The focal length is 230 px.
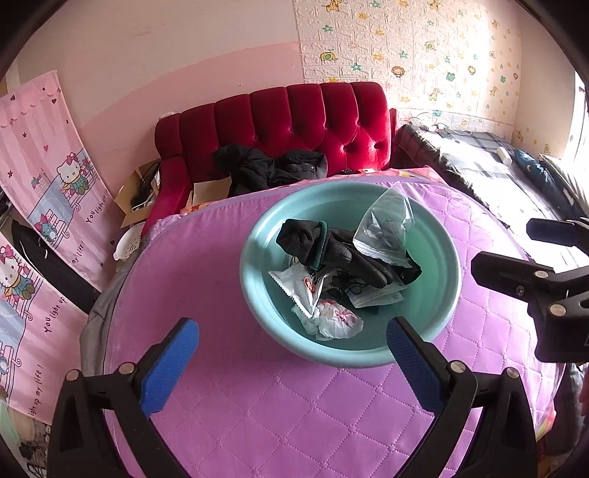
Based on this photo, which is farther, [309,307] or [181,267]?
[181,267]

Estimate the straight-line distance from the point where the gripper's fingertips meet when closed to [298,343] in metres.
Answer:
0.08

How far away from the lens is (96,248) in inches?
38.00

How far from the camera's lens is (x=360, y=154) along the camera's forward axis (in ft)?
3.54

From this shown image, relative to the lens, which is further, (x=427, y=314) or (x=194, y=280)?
(x=194, y=280)

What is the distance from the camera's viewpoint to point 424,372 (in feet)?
0.22

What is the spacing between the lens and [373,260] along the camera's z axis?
264mm

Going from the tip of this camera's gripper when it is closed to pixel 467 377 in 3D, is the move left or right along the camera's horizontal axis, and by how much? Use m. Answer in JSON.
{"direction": "right", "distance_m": 0.064}

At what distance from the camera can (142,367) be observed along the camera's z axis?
6.6cm

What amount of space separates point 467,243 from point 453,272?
187mm

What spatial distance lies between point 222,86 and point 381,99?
32.92 inches

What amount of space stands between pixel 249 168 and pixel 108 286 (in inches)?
28.25

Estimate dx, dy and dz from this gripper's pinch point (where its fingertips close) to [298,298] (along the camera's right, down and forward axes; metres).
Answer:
(0.010, 0.017, 0.134)

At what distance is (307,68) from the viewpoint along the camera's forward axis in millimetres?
883

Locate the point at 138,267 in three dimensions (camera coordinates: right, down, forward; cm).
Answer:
(-31.3, 2.6, 39.1)

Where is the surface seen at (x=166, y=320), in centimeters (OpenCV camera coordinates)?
(-20.3, 10.7, 32.0)

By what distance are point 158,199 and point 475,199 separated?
4.774 ft

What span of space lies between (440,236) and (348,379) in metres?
0.22

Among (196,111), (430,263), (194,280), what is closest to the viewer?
(430,263)

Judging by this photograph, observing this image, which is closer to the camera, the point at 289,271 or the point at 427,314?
the point at 427,314

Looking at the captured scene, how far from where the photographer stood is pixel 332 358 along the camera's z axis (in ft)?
0.59

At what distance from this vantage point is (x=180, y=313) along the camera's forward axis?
1.072 feet

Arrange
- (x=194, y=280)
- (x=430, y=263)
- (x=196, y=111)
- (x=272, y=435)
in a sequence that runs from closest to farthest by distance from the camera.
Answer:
(x=272, y=435), (x=430, y=263), (x=194, y=280), (x=196, y=111)

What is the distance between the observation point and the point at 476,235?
1.094 feet

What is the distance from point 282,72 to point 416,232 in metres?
1.11

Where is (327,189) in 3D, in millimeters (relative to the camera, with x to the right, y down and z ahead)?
(57, -101, 338)

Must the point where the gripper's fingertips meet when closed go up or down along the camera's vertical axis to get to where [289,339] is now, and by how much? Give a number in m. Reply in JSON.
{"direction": "down", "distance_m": 0.043}
